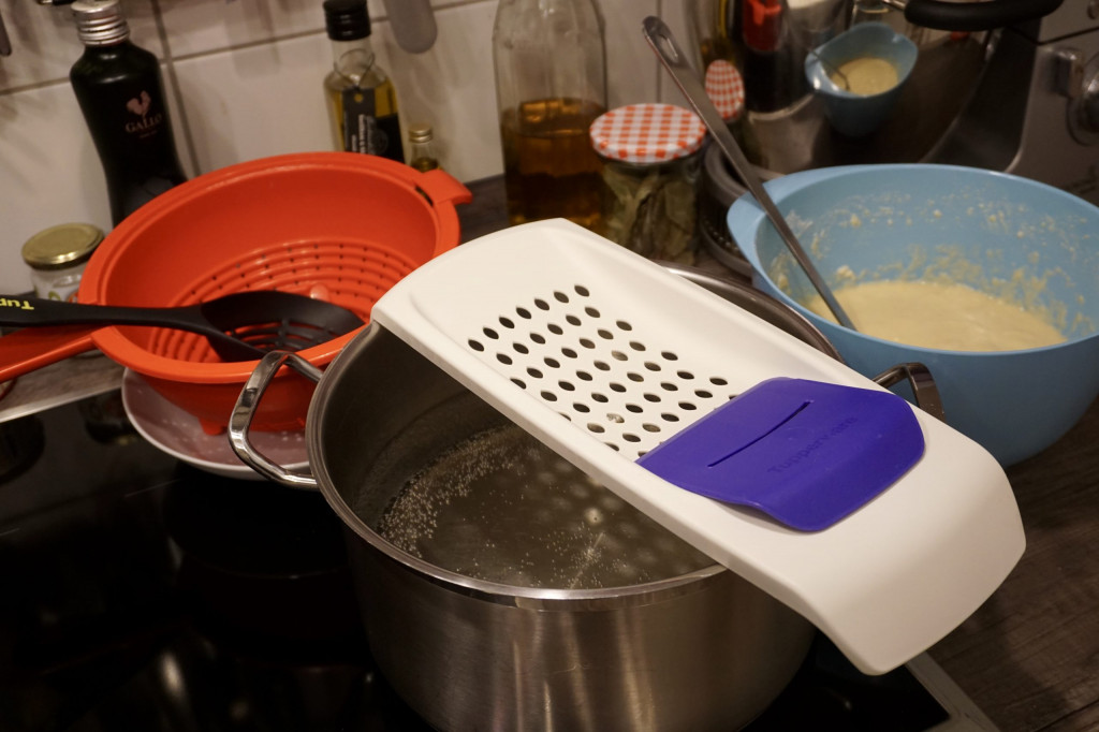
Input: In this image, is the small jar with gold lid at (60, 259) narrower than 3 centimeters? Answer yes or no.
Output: No
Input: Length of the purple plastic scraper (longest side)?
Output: 13.5 centimeters
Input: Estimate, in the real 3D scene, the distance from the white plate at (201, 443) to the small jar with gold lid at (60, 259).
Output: 17.5 centimeters
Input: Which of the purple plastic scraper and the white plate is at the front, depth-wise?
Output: The purple plastic scraper
